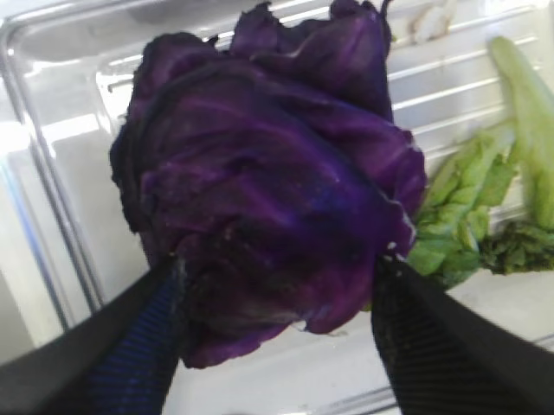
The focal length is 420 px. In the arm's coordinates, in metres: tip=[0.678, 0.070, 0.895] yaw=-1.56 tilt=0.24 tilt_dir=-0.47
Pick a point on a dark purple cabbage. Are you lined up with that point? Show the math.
Dark purple cabbage: pixel (267, 182)
Going straight down, the gripper lands at: (277, 271)
Error right in the image ≈ -0.003 m
Error up in the image ≈ 0.027 m
Image right, in the arm's axes = (cos(yaw), sin(yaw)) = (cos(-1.56), sin(-1.56)) = (0.011, -1.000)
Image up, in the arm's axes = (-sin(yaw), cos(yaw)) = (1.000, 0.011)
Move = error right × image right + error up × image up = -0.003 × (0.011, -1.000) + 0.027 × (1.000, 0.011) = (0.027, 0.003) m
Target = tip + move = (0.678, 0.070) + (0.027, 0.003) = (0.705, 0.073) m
Length of the move = √(0.027² + 0.003²) = 0.027 m
Lined up (within 0.02 m)? 0.027 ≥ 0.02, so no
